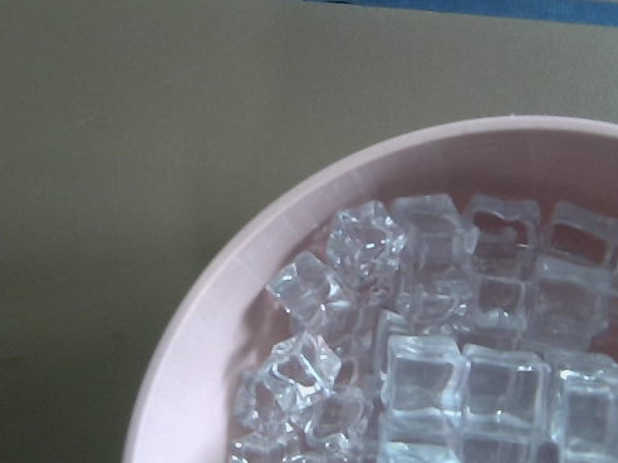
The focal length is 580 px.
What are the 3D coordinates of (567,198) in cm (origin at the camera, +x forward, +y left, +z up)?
(18.5, -8.4, 1.1)

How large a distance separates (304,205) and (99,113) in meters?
0.14

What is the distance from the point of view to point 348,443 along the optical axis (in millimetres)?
193

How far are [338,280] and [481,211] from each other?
53 mm

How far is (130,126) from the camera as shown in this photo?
251 millimetres

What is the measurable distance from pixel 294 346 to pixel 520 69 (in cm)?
14.4

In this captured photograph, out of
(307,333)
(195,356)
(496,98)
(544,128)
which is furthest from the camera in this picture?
(496,98)

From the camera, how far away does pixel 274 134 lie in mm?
244

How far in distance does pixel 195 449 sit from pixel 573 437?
11.6cm

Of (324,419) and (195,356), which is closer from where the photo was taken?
(195,356)

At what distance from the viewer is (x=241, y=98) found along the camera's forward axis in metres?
0.24

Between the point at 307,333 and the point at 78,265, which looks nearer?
the point at 307,333

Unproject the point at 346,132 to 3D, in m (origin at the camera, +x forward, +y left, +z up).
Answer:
(0.240, -0.015, 0.041)

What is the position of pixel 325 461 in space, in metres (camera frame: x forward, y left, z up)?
(0.194, -0.006, -0.076)

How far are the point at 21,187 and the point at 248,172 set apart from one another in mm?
100

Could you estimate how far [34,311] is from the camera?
257 millimetres

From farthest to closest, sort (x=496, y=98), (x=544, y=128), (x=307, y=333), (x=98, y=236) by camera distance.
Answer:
(x=98, y=236), (x=496, y=98), (x=307, y=333), (x=544, y=128)

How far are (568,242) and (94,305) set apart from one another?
19.1 cm

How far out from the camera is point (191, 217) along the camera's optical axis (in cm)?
24.9

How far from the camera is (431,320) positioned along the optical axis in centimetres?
18.9

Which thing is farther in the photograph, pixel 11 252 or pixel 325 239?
pixel 11 252

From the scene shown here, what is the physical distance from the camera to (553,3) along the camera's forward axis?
0.755 ft

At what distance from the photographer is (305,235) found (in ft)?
0.60
